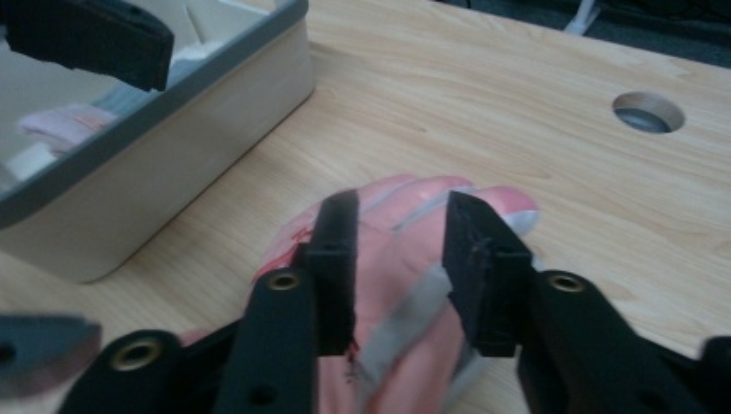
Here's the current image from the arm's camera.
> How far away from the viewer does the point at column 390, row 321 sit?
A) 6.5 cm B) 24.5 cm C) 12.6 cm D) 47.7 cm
C) 12.6 cm
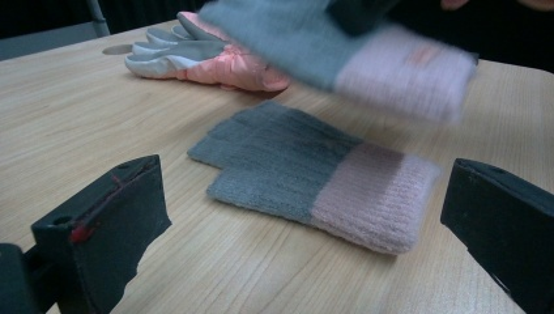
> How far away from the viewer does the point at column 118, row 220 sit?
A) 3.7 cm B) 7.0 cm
B) 7.0 cm
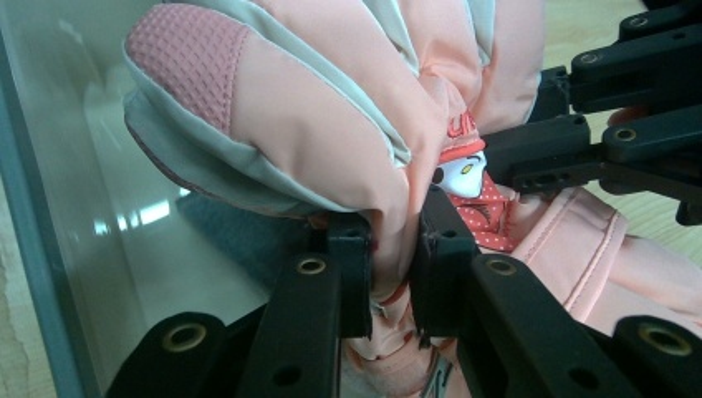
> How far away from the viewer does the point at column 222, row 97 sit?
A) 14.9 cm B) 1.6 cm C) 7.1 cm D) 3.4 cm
C) 7.1 cm
